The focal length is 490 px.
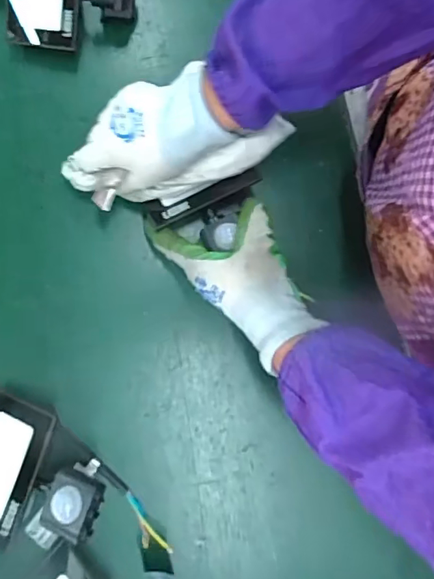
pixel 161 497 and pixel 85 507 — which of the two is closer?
pixel 85 507

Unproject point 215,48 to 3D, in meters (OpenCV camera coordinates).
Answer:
(-0.001, -0.187, 0.360)

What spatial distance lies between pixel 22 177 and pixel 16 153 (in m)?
0.028

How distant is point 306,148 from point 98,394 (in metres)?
0.323

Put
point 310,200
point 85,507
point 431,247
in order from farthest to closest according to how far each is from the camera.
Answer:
point 310,200 > point 85,507 > point 431,247

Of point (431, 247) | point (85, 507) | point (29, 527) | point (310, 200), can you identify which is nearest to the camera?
point (431, 247)

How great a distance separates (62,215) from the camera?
1.522 feet

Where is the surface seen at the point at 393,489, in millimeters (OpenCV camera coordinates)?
(99, 113, 329)

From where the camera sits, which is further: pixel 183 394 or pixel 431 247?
pixel 183 394

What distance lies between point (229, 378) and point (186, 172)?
19.4cm

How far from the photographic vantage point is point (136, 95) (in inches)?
16.01

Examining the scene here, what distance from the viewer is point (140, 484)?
45.8cm

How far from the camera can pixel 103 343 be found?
1.516ft

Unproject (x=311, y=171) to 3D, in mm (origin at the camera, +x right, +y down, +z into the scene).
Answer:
(98, -126, 522)

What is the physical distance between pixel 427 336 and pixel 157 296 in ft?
0.751

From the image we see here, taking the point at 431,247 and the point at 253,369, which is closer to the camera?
the point at 431,247

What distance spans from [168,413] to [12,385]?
14.6 cm

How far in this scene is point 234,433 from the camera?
1.556ft

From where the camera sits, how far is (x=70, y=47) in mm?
454

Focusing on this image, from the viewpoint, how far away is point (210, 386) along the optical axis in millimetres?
474

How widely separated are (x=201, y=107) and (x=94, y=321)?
220 mm

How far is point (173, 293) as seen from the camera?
485mm

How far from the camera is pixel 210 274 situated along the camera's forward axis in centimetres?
40.7
